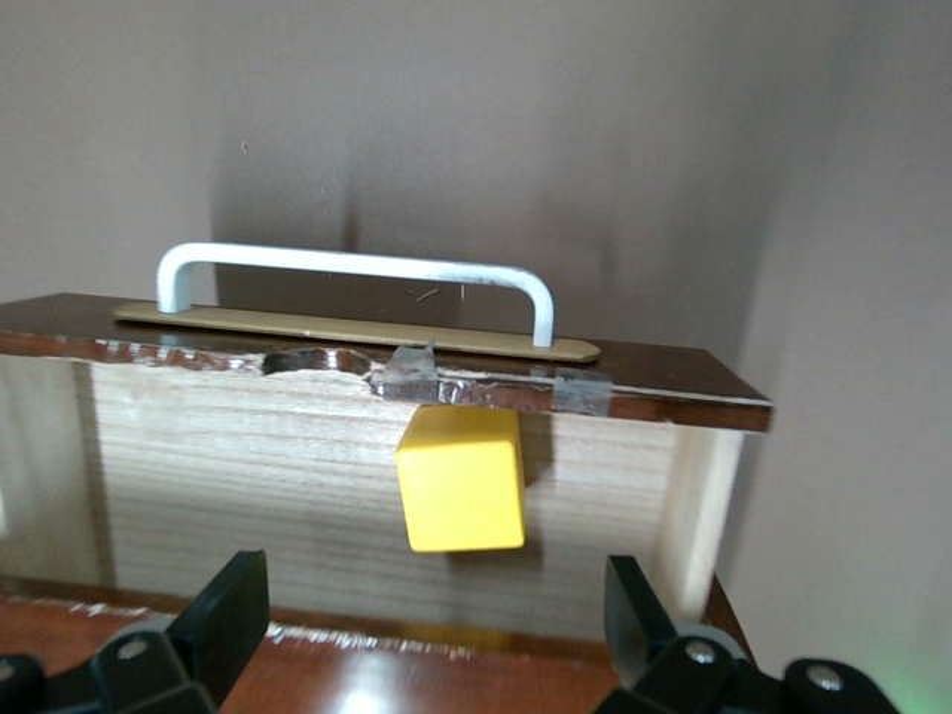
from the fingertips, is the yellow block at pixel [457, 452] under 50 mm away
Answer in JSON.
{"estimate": false}
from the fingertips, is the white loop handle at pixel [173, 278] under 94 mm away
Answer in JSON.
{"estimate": false}
